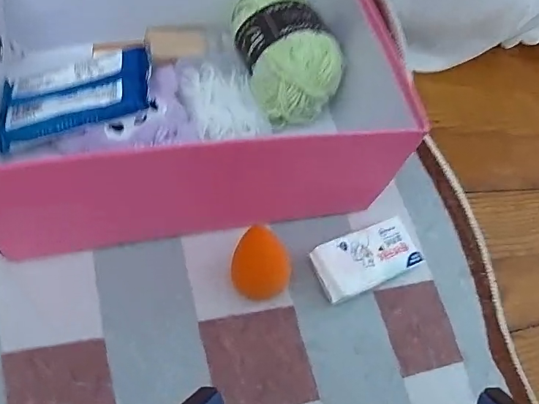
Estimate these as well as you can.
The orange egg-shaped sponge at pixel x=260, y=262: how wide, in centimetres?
4.1 centimetres
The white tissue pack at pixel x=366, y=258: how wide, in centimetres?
4.4 centimetres
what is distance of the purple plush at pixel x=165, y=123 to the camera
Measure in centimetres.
36.8 centimetres
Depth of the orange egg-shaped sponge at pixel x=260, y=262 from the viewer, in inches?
14.0 inches
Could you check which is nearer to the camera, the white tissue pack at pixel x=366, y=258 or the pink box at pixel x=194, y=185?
the pink box
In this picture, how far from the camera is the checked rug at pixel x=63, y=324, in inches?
12.9 inches
